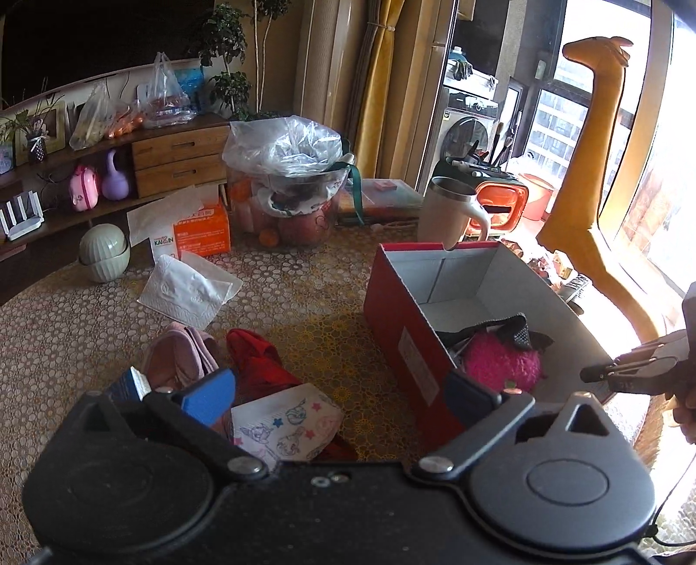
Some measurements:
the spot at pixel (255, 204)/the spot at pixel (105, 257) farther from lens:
spot at pixel (255, 204)
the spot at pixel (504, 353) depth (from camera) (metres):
0.291
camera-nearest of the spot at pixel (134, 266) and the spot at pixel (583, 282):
spot at pixel (134, 266)
